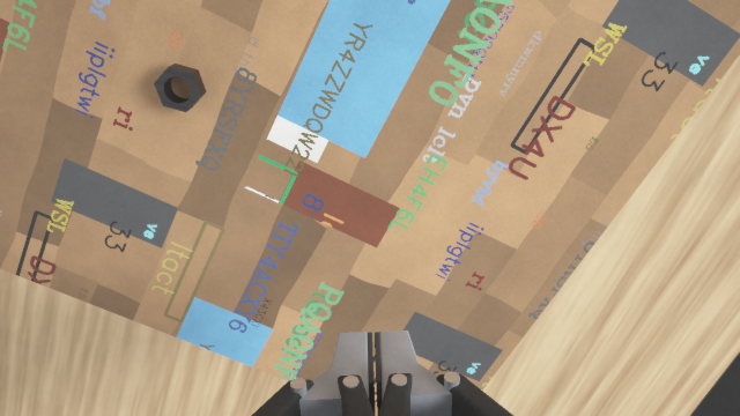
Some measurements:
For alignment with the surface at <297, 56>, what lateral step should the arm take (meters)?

Best guess: 0.029 meters left.

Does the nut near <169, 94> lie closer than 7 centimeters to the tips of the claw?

No

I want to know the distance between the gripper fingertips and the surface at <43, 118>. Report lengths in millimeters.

I'd put it at 168 millimeters.

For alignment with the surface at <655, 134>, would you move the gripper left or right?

From what I can see, right.

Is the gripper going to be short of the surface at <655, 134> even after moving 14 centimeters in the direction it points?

No

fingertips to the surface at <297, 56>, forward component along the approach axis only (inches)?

The surface at <297, 56> is 2.9 inches ahead.

